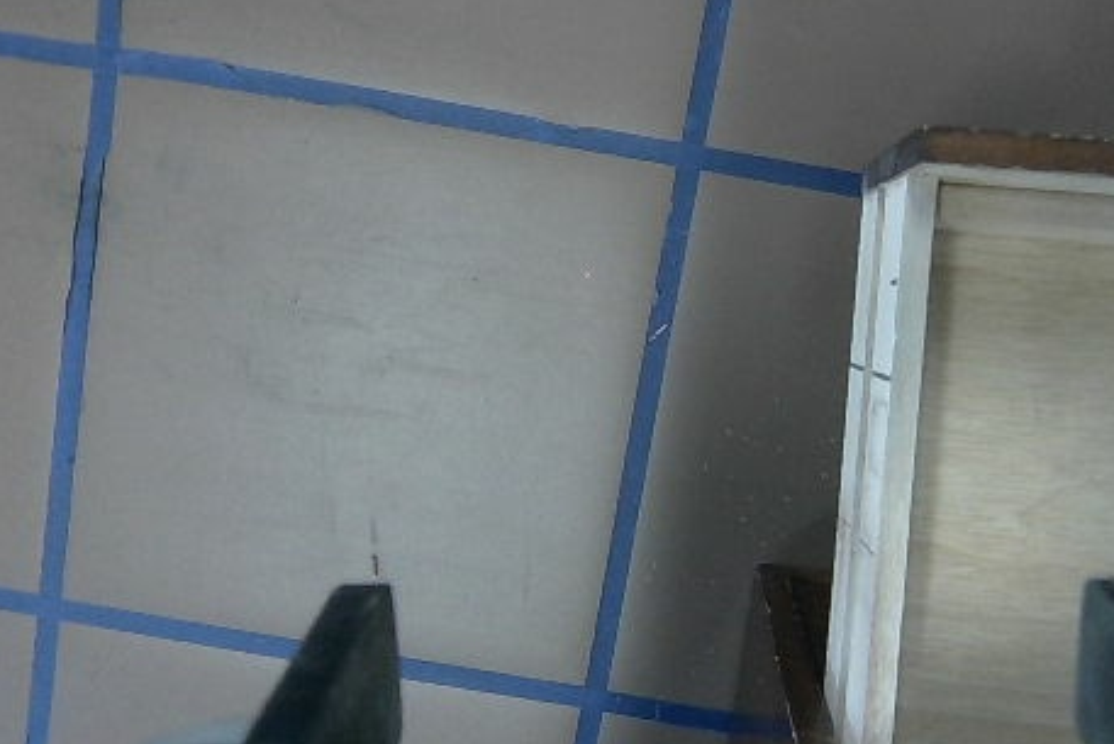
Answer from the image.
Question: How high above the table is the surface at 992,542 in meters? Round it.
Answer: Its height is 0.12m.

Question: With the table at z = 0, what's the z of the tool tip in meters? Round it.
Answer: The drop is 0.31m.

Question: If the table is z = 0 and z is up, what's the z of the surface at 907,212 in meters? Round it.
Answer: It's 0.15m up.

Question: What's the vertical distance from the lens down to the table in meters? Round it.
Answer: It's 0.46m up.

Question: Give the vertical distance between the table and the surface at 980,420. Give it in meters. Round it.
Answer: Its height is 0.12m.

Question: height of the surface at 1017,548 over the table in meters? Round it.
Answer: Its height is 0.12m.

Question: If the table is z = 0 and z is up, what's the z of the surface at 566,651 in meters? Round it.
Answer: It's 0.00m up.

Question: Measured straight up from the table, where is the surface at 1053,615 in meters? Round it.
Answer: Its height is 0.12m.

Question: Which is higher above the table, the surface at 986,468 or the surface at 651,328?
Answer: The surface at 986,468 is higher.

